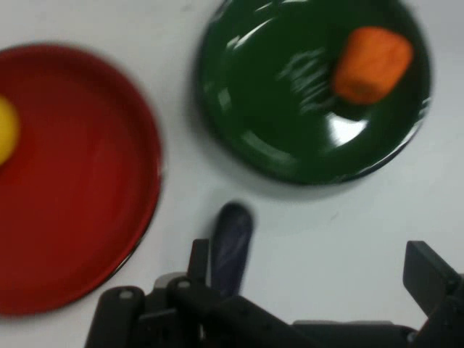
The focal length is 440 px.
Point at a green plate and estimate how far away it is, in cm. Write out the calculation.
Position in the image: (275, 116)
Endpoints: (196, 92), (431, 92)
Span in pixels = 431 - 196 = 235 px
Actual span ≈ 22.3 cm
Distance = focal length * actual span / span in pixels = 440 * 22.3 / 235 = 41.8 cm
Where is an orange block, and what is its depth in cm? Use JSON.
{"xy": [372, 64], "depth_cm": 39.4}
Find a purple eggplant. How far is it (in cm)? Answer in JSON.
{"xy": [231, 243], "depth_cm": 36.7}
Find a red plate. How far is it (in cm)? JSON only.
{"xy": [72, 181], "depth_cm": 42.1}
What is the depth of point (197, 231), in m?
0.413
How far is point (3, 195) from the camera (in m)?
0.417
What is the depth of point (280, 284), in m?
0.402
